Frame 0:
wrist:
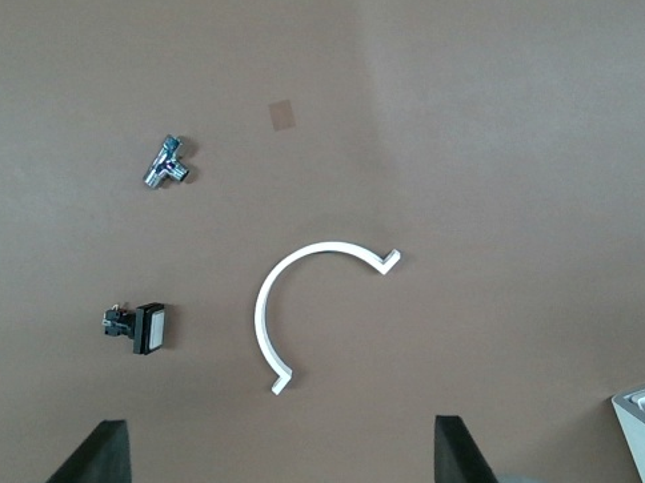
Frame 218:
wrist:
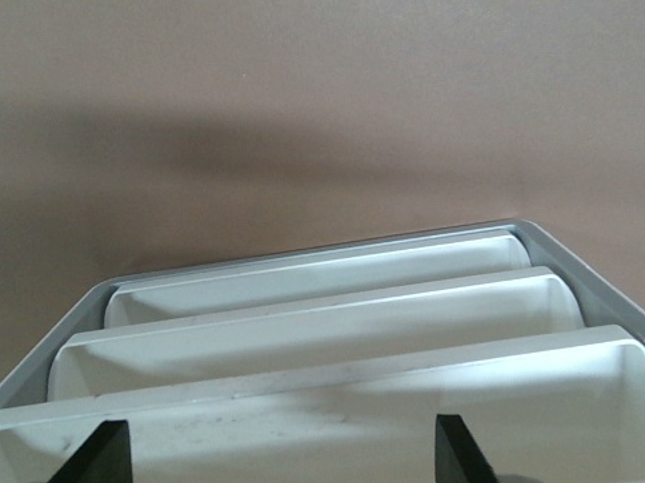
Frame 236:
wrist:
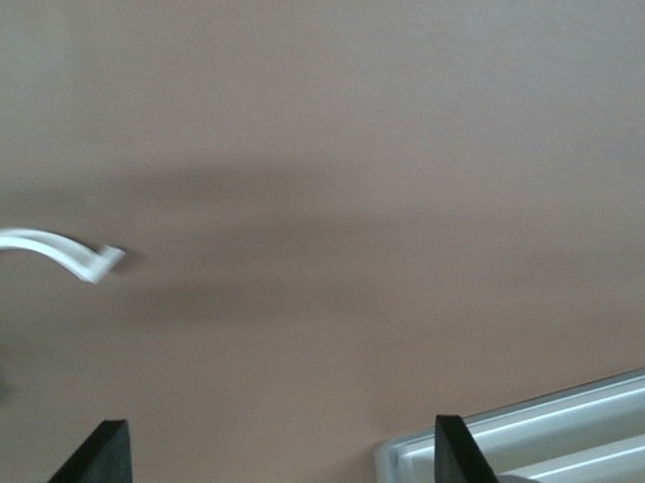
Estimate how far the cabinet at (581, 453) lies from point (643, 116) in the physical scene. 25.6 cm
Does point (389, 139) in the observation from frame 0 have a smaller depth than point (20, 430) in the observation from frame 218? No
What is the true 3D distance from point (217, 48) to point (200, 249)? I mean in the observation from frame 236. 15.5 cm
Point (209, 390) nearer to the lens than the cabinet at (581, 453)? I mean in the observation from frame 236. No
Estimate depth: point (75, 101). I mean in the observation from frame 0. 55.3 cm
